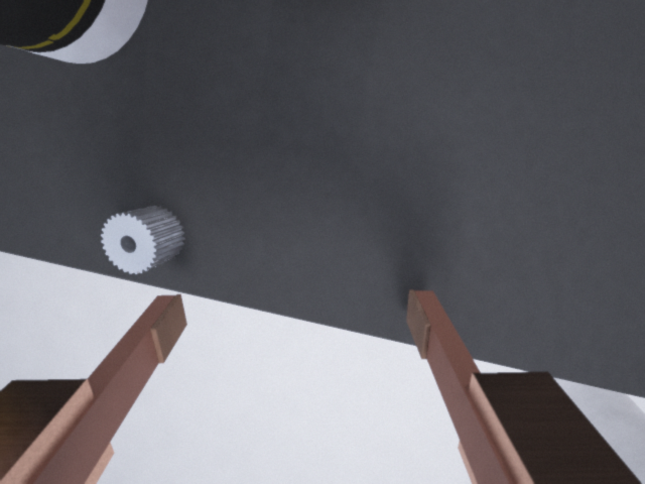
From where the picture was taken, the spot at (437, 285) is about 11.7 centimeters away.
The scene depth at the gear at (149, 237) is 11.7 centimeters.
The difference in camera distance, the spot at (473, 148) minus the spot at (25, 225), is -4.4 centimeters.
